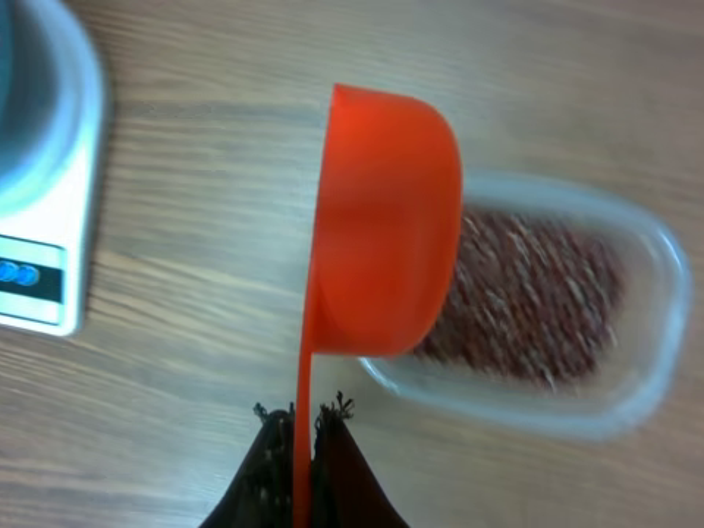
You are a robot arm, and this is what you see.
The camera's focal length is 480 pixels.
quick q: point <367, 251> under 200mm from the cam? Answer yes or no. Yes
please estimate depth for point <411, 398> 318mm
Which object lies further away from the lens, the orange scoop at <386, 220> or point <266, 33>? Point <266, 33>
